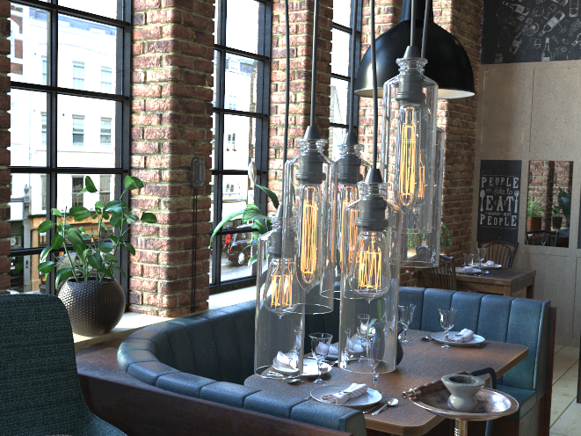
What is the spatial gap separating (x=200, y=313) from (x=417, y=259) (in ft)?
8.52

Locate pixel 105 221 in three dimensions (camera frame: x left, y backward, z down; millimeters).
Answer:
(866, -3592, 19)

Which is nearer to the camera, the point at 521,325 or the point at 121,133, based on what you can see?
the point at 121,133

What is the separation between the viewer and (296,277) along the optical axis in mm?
1102

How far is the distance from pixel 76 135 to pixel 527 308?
259 cm

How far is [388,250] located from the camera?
1005mm

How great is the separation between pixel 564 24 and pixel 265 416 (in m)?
5.70

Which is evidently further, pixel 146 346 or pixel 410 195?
pixel 146 346

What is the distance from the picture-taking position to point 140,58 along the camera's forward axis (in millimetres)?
3601

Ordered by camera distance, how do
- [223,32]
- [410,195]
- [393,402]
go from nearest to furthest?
1. [410,195]
2. [393,402]
3. [223,32]

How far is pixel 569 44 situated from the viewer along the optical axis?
6895mm

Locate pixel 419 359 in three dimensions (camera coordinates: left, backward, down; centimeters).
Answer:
(-60, -361, 66)

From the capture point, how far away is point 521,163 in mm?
7126

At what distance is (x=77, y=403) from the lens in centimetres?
257

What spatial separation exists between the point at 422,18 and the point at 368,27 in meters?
2.41

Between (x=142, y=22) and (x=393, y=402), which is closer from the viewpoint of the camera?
(x=393, y=402)

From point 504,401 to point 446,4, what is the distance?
230 inches

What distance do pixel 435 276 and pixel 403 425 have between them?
3345 millimetres

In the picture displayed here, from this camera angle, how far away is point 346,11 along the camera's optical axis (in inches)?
219

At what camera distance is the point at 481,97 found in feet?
23.9

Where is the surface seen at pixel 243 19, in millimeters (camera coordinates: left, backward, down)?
(272, -4470, -1141)

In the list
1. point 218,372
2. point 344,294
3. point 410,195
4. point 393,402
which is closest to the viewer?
point 344,294

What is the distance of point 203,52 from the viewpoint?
3.69 m
